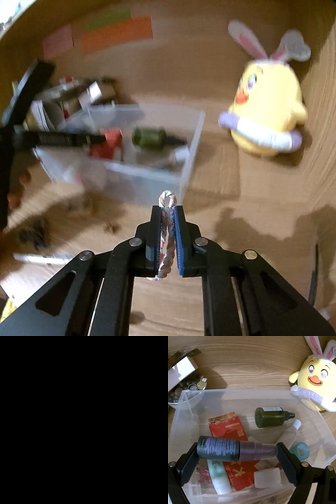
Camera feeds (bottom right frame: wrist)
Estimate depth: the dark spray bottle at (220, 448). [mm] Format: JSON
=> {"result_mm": 93}
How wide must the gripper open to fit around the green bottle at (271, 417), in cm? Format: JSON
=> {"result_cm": 4}
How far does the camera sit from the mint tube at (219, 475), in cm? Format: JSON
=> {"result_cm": 13}
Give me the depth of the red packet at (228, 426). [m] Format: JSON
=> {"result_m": 0.17}
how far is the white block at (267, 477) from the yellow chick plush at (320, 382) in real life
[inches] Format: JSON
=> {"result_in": 10}
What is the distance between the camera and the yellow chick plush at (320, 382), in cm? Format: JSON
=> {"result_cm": 19}
